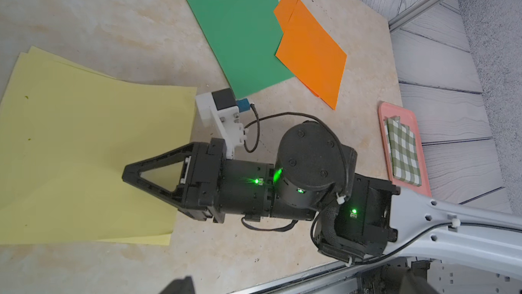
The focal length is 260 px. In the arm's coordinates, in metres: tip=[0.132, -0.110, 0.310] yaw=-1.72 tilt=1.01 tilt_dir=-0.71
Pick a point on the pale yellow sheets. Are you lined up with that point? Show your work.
Pale yellow sheets: at (65, 156)
Where the gripper would land if lowered straight down: (131, 246)
Gap right in the image ≈ -0.080 m
Gap up in the image ≈ 0.091 m
Image right, in the arm's axes = (cos(yaw), sin(yaw)) = (cos(-1.72), sin(-1.72)) = (-0.149, -0.989)
Image up, in the arm's axes = (-sin(yaw), cos(yaw)) = (0.989, -0.149)
Move = gap right * image right + gap up * image up = -0.080 * (-0.149, -0.989) + 0.091 * (0.989, -0.149) = (0.102, 0.066) m
Target = tip + move = (0.132, -0.110) + (0.102, 0.066) = (0.234, -0.044) m
Length of the move = sqrt(0.102^2 + 0.066^2) = 0.121 m
Lined up (within 0.02 m)? 0.121 >= 0.02, so no
